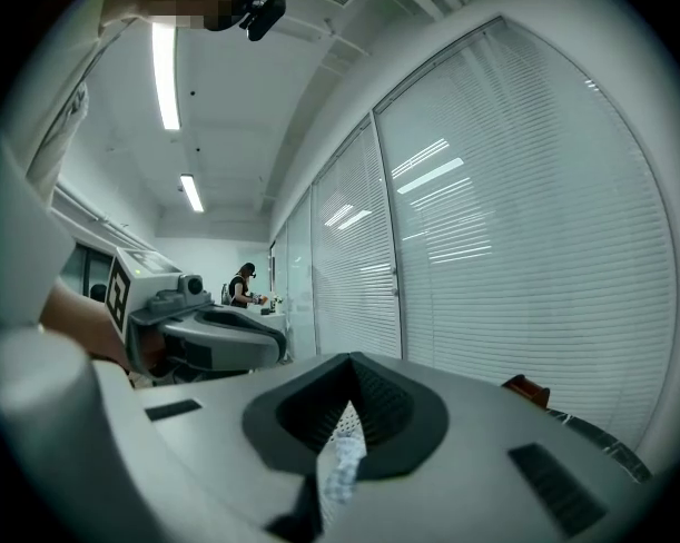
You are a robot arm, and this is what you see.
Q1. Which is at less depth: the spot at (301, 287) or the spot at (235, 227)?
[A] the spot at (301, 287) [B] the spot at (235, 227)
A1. [A]

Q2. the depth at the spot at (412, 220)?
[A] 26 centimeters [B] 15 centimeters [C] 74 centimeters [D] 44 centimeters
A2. [C]

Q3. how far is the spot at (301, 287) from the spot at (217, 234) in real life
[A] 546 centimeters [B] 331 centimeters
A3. [B]

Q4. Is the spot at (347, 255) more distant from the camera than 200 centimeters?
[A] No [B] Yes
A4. [A]

